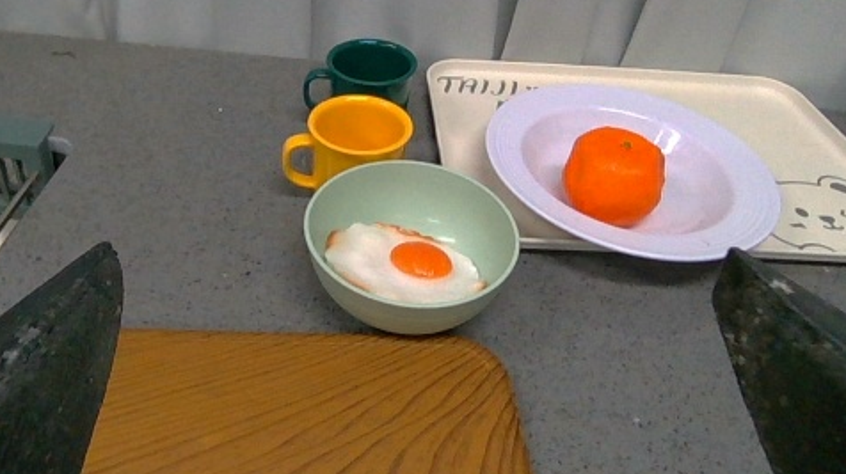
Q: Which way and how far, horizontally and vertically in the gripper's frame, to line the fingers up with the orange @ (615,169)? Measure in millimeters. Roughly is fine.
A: Right: 184 millimetres, then down: 206 millimetres.
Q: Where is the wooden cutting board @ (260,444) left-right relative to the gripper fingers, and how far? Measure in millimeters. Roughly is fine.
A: Left: 55 millimetres.
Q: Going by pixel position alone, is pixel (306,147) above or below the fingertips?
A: Above.
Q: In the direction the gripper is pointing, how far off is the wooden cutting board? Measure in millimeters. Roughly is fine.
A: 157 millimetres.
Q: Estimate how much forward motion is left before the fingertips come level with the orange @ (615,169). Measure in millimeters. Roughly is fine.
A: 352 millimetres.
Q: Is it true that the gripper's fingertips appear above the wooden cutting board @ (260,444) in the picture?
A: Yes.
